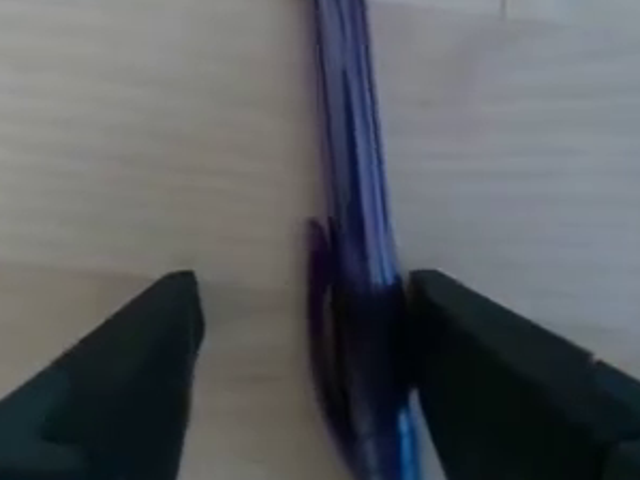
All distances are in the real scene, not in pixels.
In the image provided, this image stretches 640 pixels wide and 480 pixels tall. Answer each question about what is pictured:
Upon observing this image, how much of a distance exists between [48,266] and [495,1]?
0.08 meters

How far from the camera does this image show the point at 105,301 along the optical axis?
0.336 feet

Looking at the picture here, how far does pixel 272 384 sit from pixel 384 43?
5.4 centimetres

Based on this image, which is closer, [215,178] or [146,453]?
[146,453]

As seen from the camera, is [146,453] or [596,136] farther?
[596,136]

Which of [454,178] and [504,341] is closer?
[504,341]

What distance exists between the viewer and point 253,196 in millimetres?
104

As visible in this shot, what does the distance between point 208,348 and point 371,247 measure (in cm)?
2.9

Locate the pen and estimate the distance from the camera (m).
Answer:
(347, 234), 0.100 m

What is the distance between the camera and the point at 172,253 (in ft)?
0.34

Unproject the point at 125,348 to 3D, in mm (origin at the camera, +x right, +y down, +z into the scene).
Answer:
(-22, 12, 76)

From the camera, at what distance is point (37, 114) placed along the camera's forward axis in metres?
0.10

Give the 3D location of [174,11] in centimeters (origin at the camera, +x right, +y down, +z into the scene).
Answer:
(-2.2, -3.4, 9.9)

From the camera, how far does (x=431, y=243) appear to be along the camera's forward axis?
0.355 feet

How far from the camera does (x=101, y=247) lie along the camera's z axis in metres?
0.10

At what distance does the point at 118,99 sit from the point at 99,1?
0.01 meters

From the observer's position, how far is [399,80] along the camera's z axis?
0.10 m

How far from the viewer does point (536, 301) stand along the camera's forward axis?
0.11 meters
